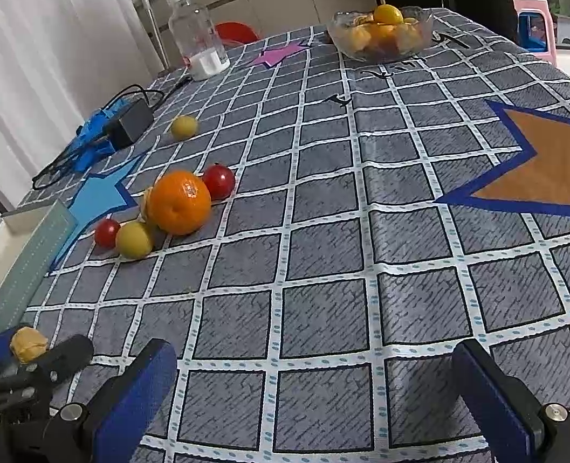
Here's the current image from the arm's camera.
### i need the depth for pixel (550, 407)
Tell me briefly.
From the lens, pixel (550, 407) is about 5.3cm away.

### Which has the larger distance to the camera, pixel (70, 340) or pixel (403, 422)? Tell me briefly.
Comparing pixel (403, 422) and pixel (70, 340), the more distant object is pixel (70, 340).

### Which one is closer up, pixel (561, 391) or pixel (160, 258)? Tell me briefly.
Depth-wise, of pixel (561, 391) and pixel (160, 258), the nearer is pixel (561, 391).

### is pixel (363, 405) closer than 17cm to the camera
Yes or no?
yes

